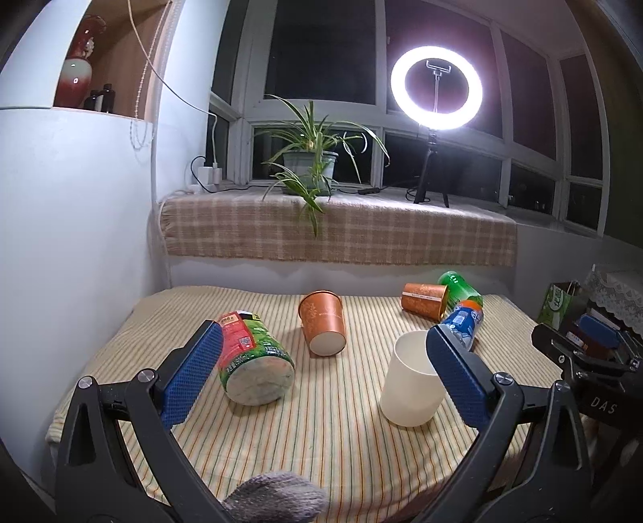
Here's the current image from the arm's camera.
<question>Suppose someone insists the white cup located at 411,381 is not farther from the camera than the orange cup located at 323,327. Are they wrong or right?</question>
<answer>right</answer>
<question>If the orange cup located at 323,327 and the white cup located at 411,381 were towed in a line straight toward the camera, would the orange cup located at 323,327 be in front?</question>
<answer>no</answer>
